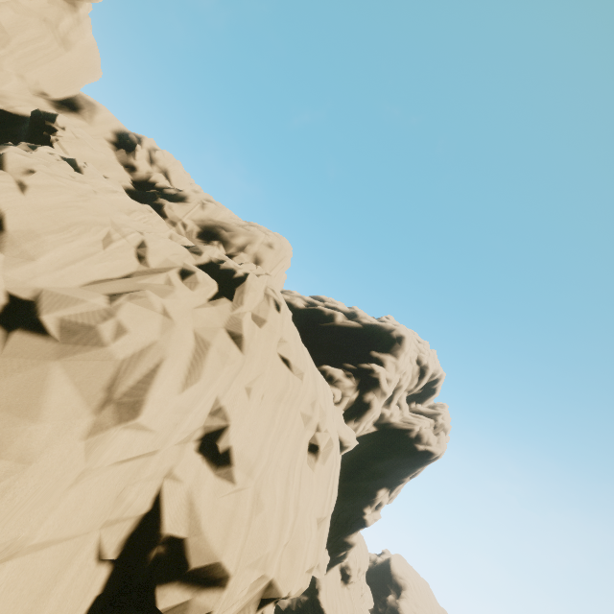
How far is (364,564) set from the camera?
46625mm

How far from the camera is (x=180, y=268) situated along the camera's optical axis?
1339 centimetres

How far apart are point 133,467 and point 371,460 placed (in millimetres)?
34083

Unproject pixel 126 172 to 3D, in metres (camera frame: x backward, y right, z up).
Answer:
(-25.48, -15.01, 11.19)

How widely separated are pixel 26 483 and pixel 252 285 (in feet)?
34.8

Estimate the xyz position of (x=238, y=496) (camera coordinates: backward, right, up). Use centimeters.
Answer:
(-973, -218, -601)

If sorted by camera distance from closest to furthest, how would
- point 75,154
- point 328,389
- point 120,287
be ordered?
point 120,287, point 328,389, point 75,154

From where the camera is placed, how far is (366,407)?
1170 inches

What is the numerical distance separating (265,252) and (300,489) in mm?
15418

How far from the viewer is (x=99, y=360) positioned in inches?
300

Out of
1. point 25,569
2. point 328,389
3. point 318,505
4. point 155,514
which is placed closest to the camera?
point 25,569

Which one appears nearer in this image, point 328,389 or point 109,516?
point 109,516

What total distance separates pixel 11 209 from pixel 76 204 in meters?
2.50

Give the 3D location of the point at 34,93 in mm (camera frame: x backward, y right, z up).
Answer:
(-24062, -21393, 16731)

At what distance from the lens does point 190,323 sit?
409 inches

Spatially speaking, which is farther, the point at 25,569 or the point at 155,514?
the point at 155,514

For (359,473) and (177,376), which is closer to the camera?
(177,376)

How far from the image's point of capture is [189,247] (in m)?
16.9

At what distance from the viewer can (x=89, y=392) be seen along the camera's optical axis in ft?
22.6

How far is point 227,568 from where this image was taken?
844cm

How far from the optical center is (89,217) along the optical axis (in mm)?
11625

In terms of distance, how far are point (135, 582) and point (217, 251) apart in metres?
14.2

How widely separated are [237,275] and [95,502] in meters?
10.4
